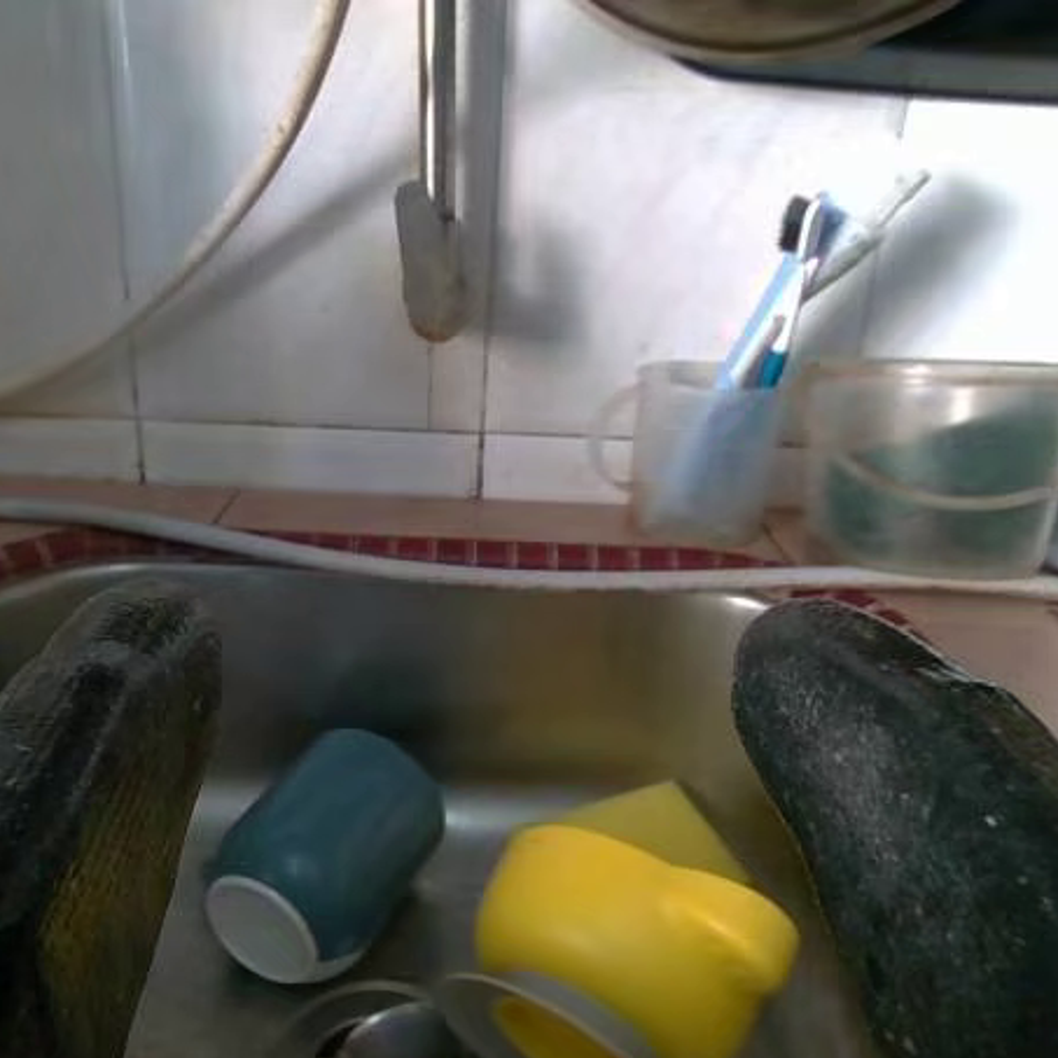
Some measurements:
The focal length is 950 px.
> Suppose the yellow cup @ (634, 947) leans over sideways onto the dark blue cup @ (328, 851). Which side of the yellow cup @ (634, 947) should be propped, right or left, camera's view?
left
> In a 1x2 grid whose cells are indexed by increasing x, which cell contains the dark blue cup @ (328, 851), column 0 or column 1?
column 0
